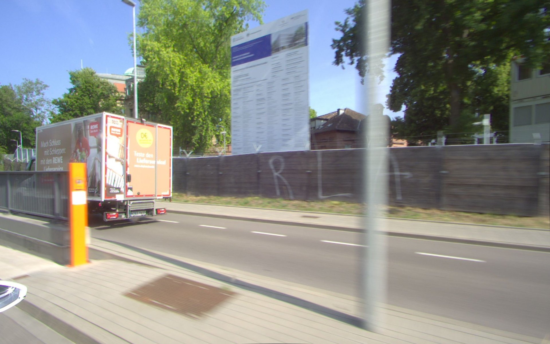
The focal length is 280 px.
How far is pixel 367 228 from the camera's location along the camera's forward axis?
751 cm

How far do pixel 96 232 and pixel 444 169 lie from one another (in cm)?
1043

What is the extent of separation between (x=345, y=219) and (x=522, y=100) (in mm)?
18037

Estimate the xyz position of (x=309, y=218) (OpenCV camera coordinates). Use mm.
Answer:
(1107, 1282, 9109)

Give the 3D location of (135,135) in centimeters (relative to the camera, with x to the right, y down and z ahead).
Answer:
(-377, -109, 760)

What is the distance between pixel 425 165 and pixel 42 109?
57140mm

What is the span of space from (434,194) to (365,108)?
8556mm

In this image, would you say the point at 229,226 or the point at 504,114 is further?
the point at 504,114

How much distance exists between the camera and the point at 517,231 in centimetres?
692

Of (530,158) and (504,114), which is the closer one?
(530,158)

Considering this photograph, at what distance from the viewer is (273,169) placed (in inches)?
502

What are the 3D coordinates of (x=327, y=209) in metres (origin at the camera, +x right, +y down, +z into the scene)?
(1.90, 1.14, 10.27)

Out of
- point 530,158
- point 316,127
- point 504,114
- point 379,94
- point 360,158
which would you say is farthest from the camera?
point 316,127

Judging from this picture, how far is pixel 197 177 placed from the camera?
1541 cm

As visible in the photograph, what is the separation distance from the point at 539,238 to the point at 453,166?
328 centimetres

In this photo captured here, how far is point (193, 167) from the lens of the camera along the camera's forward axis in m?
15.5

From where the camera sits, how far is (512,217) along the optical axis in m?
8.38

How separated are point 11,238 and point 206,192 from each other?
9113 mm

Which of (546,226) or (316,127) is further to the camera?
(316,127)

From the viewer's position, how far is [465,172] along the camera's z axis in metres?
9.02

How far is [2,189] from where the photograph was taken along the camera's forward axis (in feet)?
23.4

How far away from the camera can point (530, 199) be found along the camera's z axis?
819cm

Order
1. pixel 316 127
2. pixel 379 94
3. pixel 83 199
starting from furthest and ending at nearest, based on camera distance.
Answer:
pixel 316 127
pixel 83 199
pixel 379 94
